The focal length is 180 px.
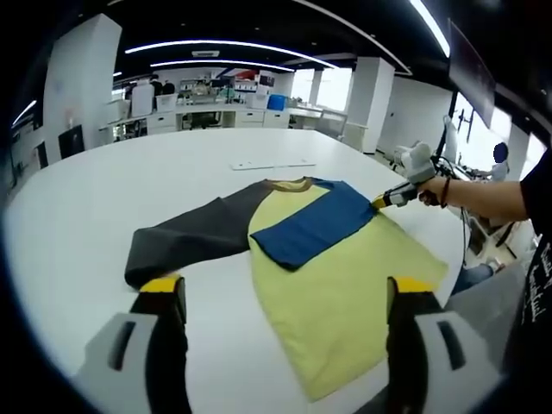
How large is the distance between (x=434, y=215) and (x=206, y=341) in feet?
2.30

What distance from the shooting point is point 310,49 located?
4.19 meters

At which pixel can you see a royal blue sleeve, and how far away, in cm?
(315, 226), 34.0 cm

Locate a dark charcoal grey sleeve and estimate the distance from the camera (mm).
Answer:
(185, 237), 249 mm

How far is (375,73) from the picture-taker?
3.14m

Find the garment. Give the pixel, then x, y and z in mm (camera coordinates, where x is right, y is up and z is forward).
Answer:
[345,285], at (90, -122, 237)

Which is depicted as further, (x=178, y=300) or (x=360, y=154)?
(x=360, y=154)

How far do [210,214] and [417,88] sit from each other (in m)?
5.72

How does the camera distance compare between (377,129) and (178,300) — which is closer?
(178,300)

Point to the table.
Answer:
(104, 190)

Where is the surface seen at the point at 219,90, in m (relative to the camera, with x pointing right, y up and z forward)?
(-2.076, 3.614, 4.752)

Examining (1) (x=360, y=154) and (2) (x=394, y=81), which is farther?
(2) (x=394, y=81)

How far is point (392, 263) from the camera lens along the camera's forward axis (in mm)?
280

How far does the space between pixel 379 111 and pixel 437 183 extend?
15.328 feet

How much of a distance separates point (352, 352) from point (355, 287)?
0.10 meters

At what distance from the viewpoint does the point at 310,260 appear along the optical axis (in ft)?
0.89

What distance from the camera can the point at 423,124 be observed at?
3406 millimetres

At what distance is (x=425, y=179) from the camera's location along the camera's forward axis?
0.965 ft

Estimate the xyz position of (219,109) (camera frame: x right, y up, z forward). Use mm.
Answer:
(-862, 1236, 2086)

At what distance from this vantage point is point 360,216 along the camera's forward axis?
0.39m

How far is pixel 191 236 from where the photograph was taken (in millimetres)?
253

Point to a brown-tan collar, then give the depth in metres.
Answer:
(289,183), 0.476 metres
